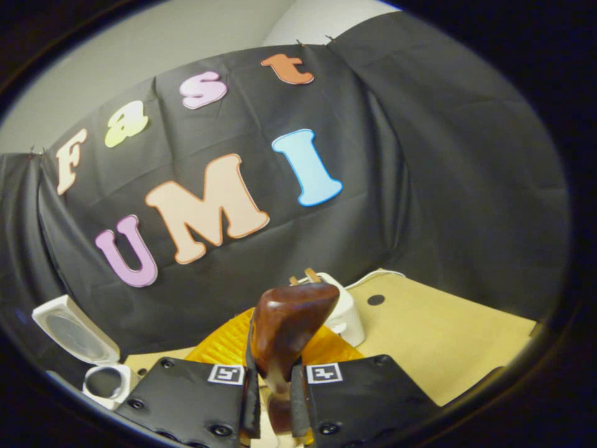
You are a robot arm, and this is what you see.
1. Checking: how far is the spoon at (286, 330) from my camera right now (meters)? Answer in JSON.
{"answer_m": 0.057}
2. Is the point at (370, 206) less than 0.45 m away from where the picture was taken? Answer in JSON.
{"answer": false}
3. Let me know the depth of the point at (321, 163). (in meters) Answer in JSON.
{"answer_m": 0.721}
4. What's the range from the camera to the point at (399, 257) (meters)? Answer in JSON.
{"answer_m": 0.793}
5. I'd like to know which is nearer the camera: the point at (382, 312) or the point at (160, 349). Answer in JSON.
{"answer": "point at (382, 312)"}
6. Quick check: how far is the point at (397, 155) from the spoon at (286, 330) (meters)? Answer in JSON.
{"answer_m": 0.933}
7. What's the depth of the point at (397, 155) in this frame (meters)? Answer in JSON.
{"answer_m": 0.772}
